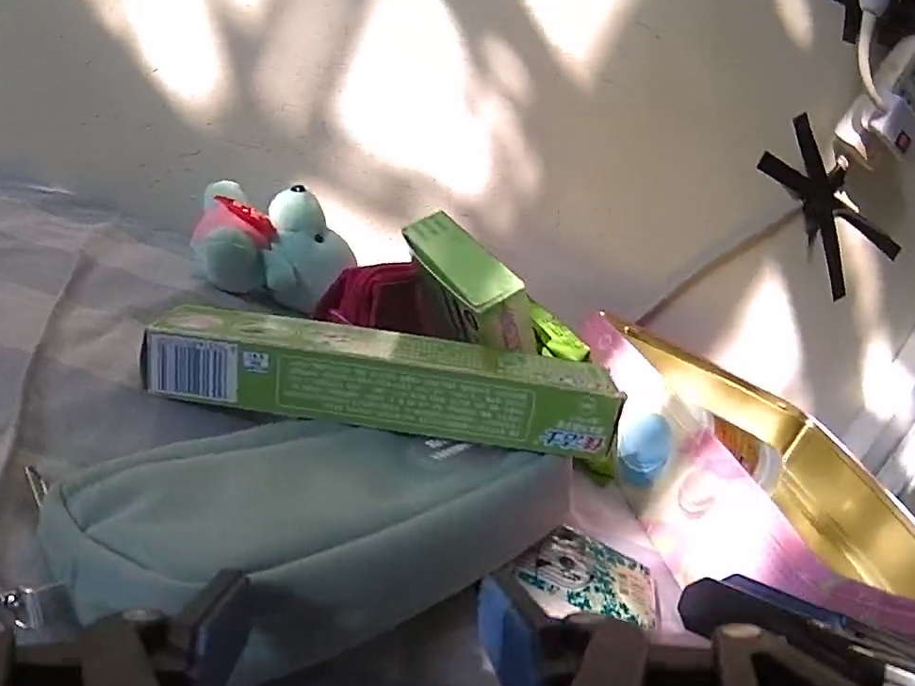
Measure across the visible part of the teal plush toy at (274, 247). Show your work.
Real span ≈ 6.7 cm
Endpoints: (262, 291), (292, 186)
Span in the image = √((292 - 262)² + (291 - 186)²) = 109 px
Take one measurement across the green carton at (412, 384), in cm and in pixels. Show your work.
Real span ≈ 20.1 cm
Endpoints: (143, 345), (618, 414)
Span in the image = √((618 - 143)² + (414 - 345)²) = 480 px
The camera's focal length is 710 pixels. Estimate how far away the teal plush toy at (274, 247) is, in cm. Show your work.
Distance from the camera = focal length · real span / span in the image = 710 · 6.7 / 109 = 43.6 cm
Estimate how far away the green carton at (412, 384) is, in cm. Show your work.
Distance from the camera = focal length · real span / span in the image = 710 · 20.1 / 480 = 29.7 cm
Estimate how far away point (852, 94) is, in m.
0.476
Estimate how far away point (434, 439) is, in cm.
29.3
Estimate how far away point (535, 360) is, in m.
0.302
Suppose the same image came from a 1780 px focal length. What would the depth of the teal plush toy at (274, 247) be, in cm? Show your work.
Distance from the camera = focal length · real span / span in the image = 1780 · 6.7 / 109 = 109.4 cm
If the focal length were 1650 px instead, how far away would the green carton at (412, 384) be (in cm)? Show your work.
Distance from the camera = focal length · real span / span in the image = 1650 · 20.1 / 480 = 69.1 cm
